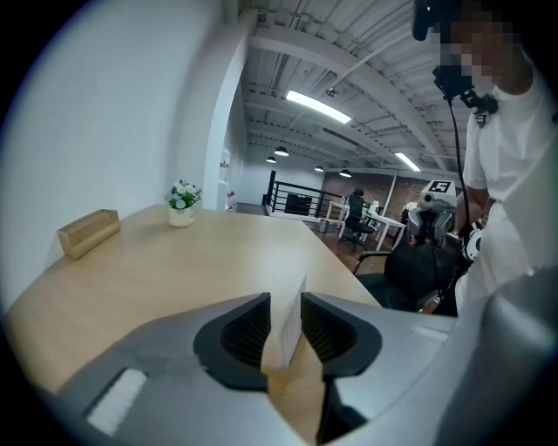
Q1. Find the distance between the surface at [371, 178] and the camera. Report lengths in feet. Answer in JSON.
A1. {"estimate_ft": 12.9}

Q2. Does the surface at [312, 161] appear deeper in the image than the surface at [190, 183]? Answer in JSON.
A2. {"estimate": true}

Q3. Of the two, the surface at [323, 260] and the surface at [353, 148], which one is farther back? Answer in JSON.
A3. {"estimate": "surface at [353, 148]"}

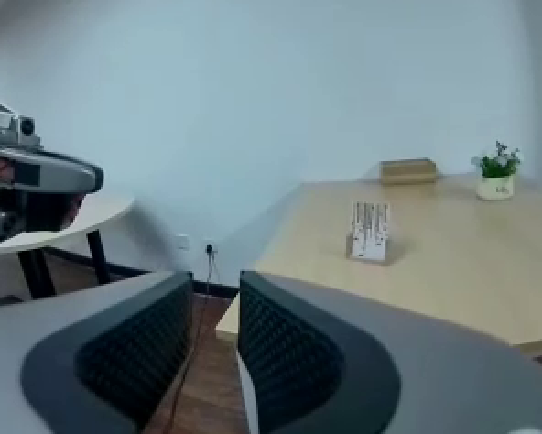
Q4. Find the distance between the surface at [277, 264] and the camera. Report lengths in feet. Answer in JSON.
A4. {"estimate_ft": 2.2}

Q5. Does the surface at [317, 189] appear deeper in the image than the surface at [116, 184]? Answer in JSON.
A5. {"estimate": false}

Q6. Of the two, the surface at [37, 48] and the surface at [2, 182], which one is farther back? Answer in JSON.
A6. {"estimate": "surface at [37, 48]"}

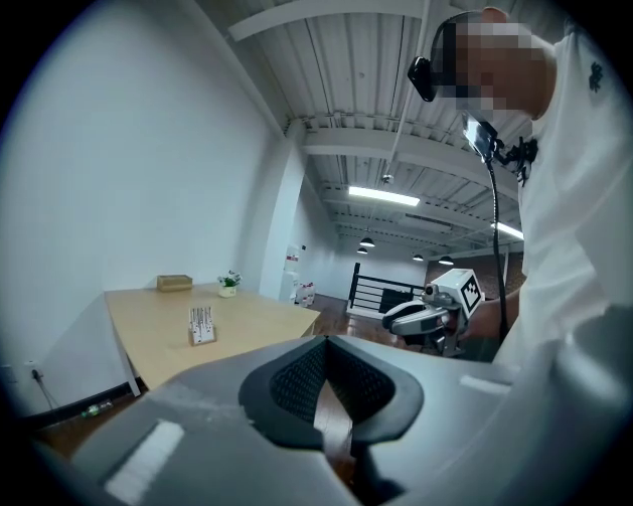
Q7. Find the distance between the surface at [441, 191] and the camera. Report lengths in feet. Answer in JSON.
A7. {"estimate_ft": 7.0}

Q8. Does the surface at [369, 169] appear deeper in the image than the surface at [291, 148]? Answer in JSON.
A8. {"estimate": true}

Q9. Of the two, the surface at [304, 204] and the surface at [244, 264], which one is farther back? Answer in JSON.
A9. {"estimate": "surface at [304, 204]"}

